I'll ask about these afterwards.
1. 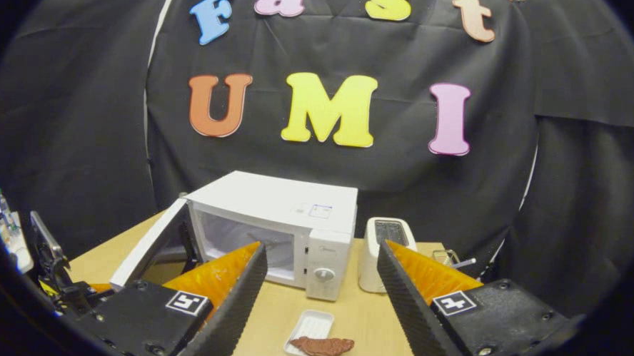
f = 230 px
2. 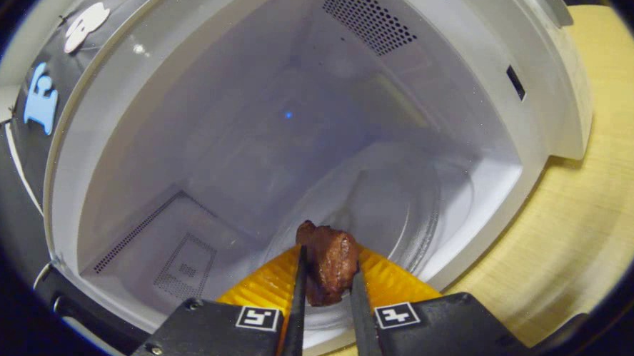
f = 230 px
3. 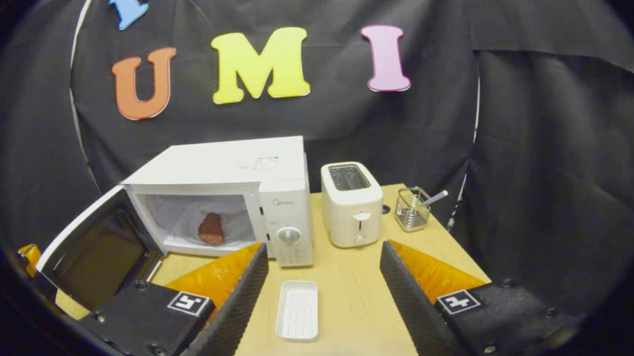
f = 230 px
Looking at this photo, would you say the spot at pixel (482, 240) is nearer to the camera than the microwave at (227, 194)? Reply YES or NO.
NO.

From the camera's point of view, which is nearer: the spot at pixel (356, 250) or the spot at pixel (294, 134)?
The spot at pixel (356, 250).

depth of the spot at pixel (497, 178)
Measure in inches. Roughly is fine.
29 inches.

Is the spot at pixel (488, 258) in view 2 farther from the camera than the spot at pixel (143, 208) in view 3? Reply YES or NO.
NO.

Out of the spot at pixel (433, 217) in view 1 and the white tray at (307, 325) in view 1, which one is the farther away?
The spot at pixel (433, 217) in view 1.

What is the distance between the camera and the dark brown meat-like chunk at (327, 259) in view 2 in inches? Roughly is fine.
4 inches.

